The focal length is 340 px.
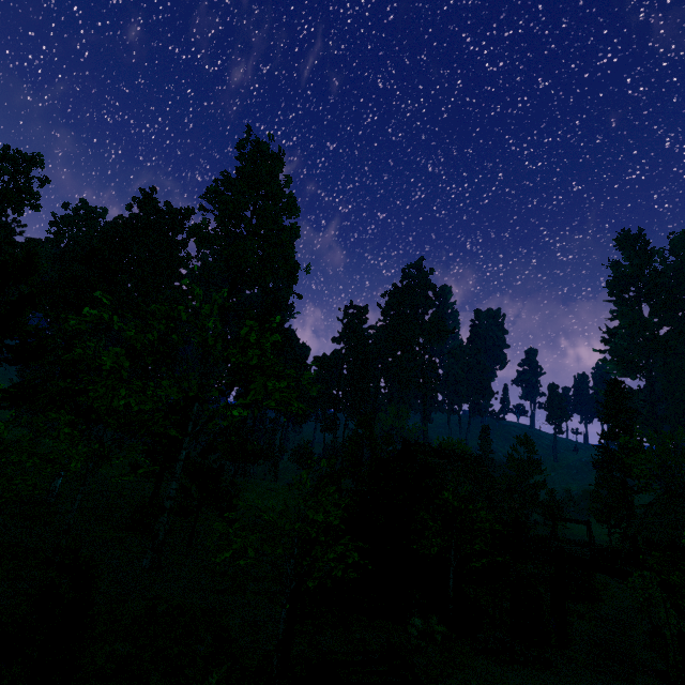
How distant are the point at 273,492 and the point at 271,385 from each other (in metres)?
30.5

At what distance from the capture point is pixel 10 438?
2875 cm

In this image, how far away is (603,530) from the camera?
60812 mm

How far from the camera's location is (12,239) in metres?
38.3

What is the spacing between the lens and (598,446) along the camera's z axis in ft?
170

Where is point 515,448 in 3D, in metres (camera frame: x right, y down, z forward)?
(27.79, 17.12, 55.06)

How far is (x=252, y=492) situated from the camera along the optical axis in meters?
41.0

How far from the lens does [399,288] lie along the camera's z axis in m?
76.9

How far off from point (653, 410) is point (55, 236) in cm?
12379

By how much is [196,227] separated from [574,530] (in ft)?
255

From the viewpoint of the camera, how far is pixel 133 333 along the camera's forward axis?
48.4 ft

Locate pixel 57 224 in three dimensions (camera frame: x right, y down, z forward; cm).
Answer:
(-4497, -1865, 5400)

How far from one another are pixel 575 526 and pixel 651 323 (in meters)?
49.3

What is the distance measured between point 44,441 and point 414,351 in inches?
2366

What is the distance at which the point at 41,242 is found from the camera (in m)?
76.8

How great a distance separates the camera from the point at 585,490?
71.5 m

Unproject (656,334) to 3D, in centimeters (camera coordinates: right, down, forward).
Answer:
(6810, -174, 7425)
